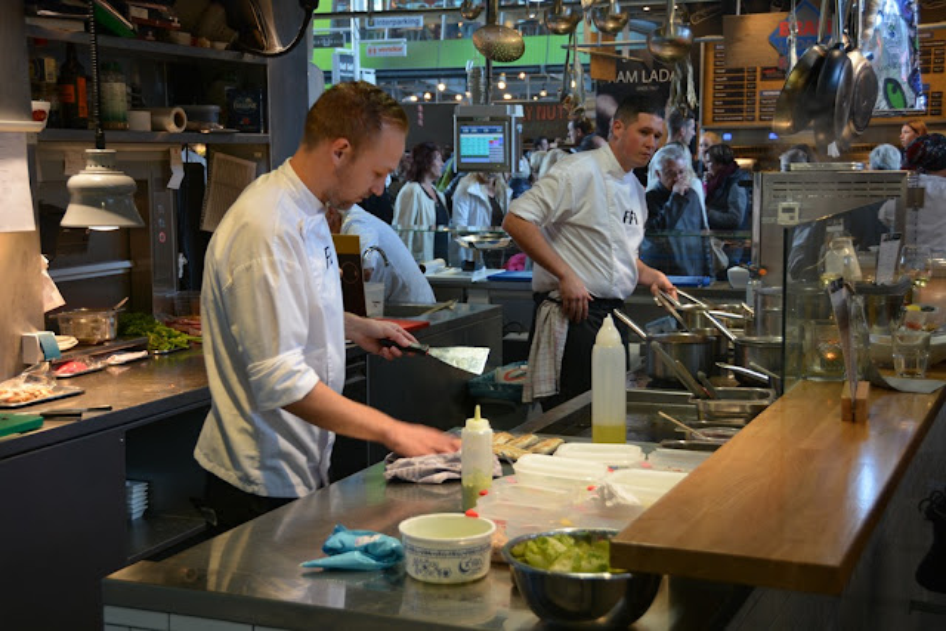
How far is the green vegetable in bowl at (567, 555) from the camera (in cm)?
180.5
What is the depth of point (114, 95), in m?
4.602
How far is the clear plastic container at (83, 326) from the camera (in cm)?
446.1
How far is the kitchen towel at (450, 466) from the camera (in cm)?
257.4
